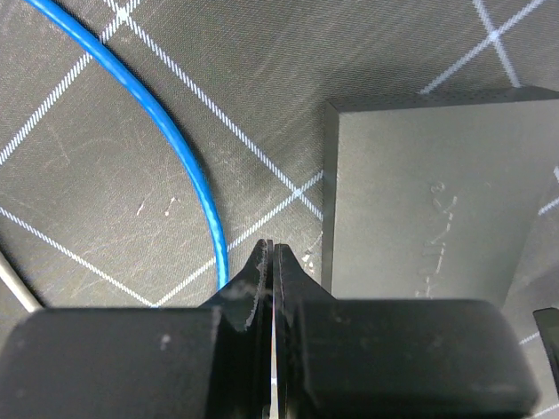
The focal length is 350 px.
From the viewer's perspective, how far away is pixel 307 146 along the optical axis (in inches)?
6.41

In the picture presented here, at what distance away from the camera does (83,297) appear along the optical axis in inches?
7.61

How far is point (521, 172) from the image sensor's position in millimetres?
151

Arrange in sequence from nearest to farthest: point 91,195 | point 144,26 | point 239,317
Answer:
point 239,317, point 144,26, point 91,195

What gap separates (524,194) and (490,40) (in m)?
0.070

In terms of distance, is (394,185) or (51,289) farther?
(51,289)

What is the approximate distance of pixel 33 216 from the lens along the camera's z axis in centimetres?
16.7

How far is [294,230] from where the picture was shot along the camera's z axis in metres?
0.185

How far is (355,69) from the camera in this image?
14.8cm

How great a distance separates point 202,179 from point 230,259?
0.053m

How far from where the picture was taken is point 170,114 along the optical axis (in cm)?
15.0

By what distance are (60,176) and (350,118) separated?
0.131m

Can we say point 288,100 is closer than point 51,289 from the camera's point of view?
Yes

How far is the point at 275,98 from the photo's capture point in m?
0.151

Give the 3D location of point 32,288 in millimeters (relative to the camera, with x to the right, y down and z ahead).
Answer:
(-134, 43, 188)

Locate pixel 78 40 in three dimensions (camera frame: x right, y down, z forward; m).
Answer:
(-0.075, -0.064, 0.130)

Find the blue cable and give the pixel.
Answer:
(173, 146)

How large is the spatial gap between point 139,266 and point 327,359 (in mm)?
175
